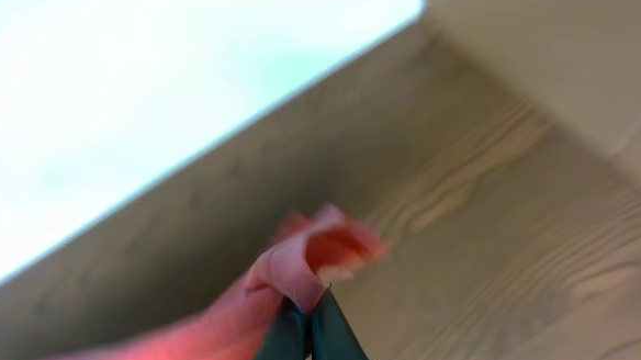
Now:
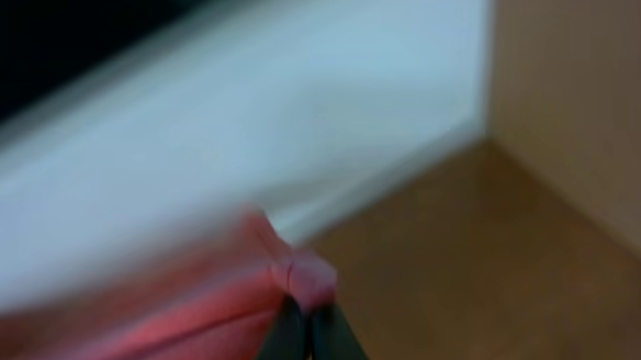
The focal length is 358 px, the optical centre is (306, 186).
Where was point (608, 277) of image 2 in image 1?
[526, 140]
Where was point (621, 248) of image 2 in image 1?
[539, 116]
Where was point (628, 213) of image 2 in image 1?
[545, 80]
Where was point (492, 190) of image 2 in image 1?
[434, 76]
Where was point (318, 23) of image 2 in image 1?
out of view
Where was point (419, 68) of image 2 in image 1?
out of view
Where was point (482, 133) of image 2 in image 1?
[429, 25]
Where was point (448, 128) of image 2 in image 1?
[395, 18]
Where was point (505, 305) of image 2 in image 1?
[438, 171]
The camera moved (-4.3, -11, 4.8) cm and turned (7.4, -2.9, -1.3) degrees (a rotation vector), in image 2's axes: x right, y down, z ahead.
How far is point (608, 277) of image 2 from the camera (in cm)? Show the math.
Same point in image 1: (526, 140)
Lens distortion: small
Corrected for the turn = (526, 140) rotated by (-7.4, 2.9, 1.3) degrees = (551, 191)
Disparity in y = 191 - 277 = -86 px
Pixels from centre = 191 - 186 = 5 px
Depth = (focal length × move down - pixels from centre × move ahead) / disparity = (358 × (-11) - 5 × 4.8) / (-86) = (-3938 - 24) / (-86) = -3962 / (-86) = 46.1 cm
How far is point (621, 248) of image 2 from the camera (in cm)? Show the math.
Same point in image 1: (539, 116)
Lens distortion: small
Corrected for the turn = (539, 116) rotated by (-7.4, 2.9, 1.3) degrees = (563, 167)
Disparity in y = 167 - 248 = -81 px
Pixels from centre = 167 - 186 = -19 px
Depth = (focal length × move down - pixels from centre × move ahead) / disparity = (358 × (-11) - (-19) × 4.8) / (-81) = (-3938 - (-91.2)) / (-81) = -3846.8 / (-81) = 47.5 cm
